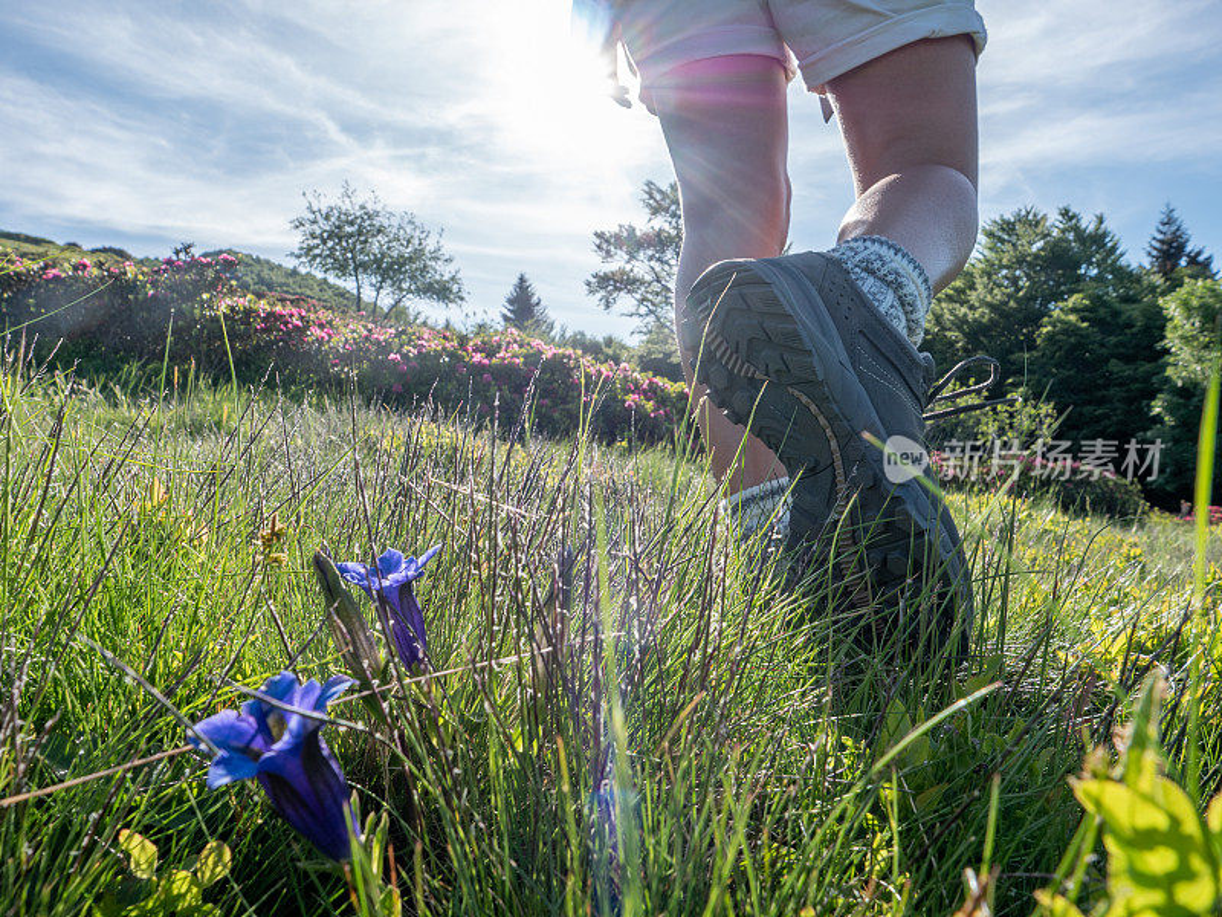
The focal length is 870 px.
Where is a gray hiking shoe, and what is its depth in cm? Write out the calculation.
Pixel: (827, 424)
Opposite edges: (744, 262), (949, 638)
Span in the image = √((949 − 744)² + (638 − 262)²) = 428 px
True span ≈ 23.2 cm
Depth = focal length × true span / span in the image = 870 × 23.2 / 428 = 47.2 cm
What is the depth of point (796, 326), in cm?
46.4
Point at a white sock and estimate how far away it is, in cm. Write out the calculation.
Pixel: (889, 281)
Opposite edges: (853, 239), (924, 335)
Span in the image = √((924 − 853)² + (335 − 239)²) = 119 px
True span ≈ 7.4 cm
Depth = focal length × true span / span in the image = 870 × 7.4 / 119 = 54.1 cm
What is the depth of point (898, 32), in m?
0.56
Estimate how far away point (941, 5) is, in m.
0.56
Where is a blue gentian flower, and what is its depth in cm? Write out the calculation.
Pixel: (286, 758)
Opposite edges: (248, 700), (349, 856)
Span in the image = √((349 − 248)² + (856 − 700)²) = 186 px
True span ≈ 5.6 cm
Depth = focal length × true span / span in the image = 870 × 5.6 / 186 = 26.2 cm
